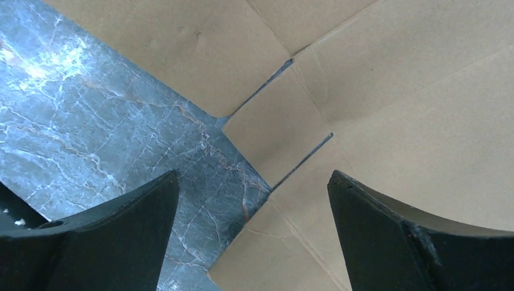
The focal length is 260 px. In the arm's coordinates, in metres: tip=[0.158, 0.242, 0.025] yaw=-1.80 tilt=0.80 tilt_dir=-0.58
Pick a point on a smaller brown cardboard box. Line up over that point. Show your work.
Smaller brown cardboard box: at (395, 85)
Spot straight below the gripper: (243, 168)
Gap right in the image: about 0.117 m
Gap up in the image: about 0.055 m
Image right, in the arm's axes = (cos(yaw), sin(yaw)) = (cos(-1.80), sin(-1.80)) = (-0.227, -0.974)
Image up, in the arm's axes = (-sin(yaw), cos(yaw)) = (0.974, -0.227)
Move = gap right * image right + gap up * image up = 0.117 * (-0.227, -0.974) + 0.055 * (0.974, -0.227) = (0.027, -0.126) m
Goal = tip + move = (0.158, 0.242) + (0.027, -0.126) = (0.185, 0.116) m
Distance to move = sqrt(0.027^2 + (-0.126)^2) = 0.129 m
Lined up already (within 0.02 m)? 0.129 >= 0.02, so no
